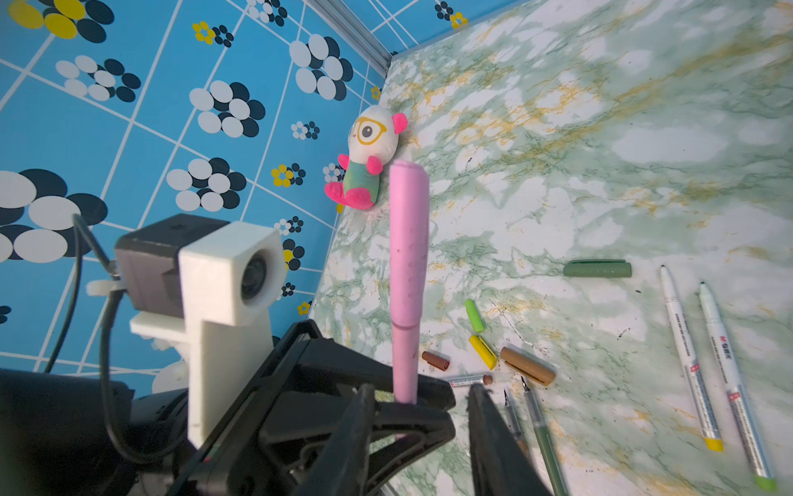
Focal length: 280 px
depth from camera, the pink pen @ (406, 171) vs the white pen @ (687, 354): closer
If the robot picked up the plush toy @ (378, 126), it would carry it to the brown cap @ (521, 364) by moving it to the right in the frame.
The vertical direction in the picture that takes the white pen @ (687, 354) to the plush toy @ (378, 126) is up.
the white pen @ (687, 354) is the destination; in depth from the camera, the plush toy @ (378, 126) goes closer
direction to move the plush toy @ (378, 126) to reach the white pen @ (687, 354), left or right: right
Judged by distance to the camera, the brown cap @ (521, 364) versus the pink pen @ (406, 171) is farther.
